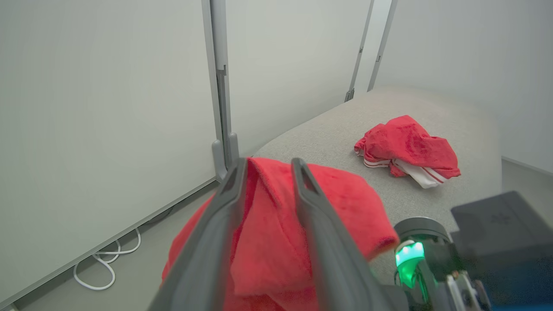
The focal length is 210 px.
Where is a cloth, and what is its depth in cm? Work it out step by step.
Pixel: (398, 147)
Endpoints: (401, 176), (420, 125)
Size in the image = sqrt((420 - 401)**2 + (176 - 125)**2) = 54 px
True size ~ 11.3 cm
Distance = focal length * true size / size in the image = 210 * 11.3 / 54 = 43.9 cm
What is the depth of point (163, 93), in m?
0.580
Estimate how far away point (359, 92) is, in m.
1.558
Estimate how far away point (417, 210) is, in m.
0.390
